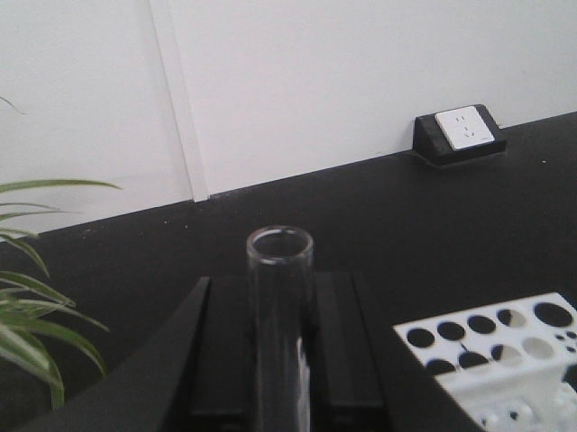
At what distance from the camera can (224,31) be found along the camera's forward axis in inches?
27.17

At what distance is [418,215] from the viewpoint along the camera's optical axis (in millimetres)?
701

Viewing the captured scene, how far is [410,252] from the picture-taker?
625mm

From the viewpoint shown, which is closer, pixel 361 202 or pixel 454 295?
pixel 454 295

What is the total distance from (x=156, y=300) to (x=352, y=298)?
523mm

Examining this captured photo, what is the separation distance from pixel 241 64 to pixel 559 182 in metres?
0.57

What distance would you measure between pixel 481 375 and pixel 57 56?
65.0 centimetres

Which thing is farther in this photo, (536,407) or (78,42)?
(78,42)

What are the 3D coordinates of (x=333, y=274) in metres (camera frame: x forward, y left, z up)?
(0.120, -0.014, -0.021)

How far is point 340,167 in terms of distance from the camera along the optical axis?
864 mm

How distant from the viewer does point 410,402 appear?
7.2 centimetres

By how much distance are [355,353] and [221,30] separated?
673 mm

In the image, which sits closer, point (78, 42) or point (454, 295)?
point (454, 295)

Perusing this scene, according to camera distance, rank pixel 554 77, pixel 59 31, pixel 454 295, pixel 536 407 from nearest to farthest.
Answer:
1. pixel 536 407
2. pixel 454 295
3. pixel 59 31
4. pixel 554 77

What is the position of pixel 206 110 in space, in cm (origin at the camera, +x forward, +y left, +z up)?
(73.9, 12.2, 14.4)

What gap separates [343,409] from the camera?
0.251 feet

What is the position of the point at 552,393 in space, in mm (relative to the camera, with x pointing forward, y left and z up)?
(370, -226, -165)

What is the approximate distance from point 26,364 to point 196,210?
0.48m

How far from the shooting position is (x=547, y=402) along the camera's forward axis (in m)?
0.38

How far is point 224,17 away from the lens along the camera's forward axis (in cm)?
68.1

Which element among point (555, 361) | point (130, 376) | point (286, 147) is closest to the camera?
point (130, 376)

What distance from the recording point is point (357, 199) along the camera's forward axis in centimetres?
75.9

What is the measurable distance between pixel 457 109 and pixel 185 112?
526 millimetres
